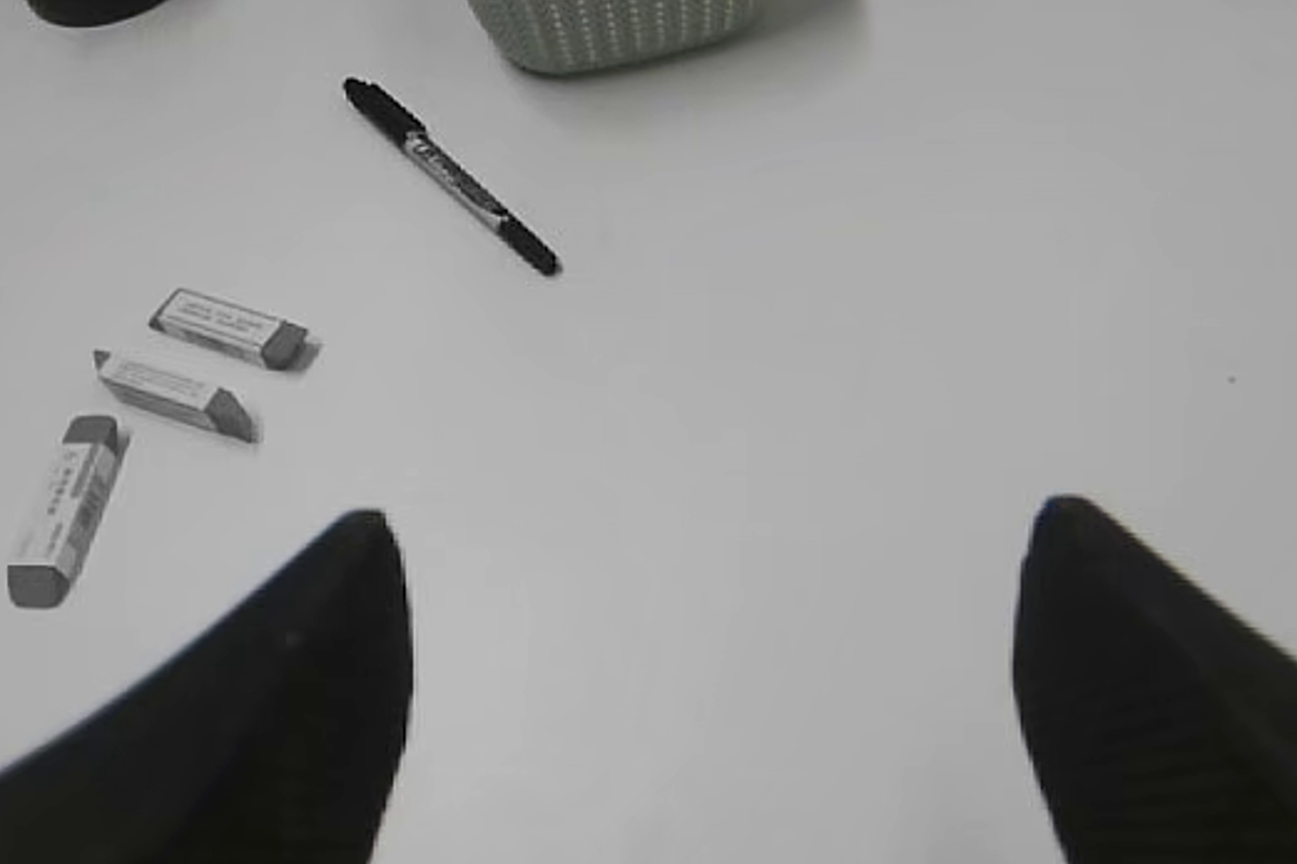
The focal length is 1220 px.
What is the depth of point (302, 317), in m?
0.445
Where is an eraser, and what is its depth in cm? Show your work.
Location: (80, 481)
Opposite edges: (27, 607), (108, 417)
Size in pixels = sqrt((108 - 27)^2 + (607 - 417)^2) = 207 px
True size: about 6.5 cm
Depth = focal length * true size / size in pixels = 1220 * 6.5 / 207 = 38.3 cm
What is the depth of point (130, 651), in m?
0.370
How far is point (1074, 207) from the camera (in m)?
0.457
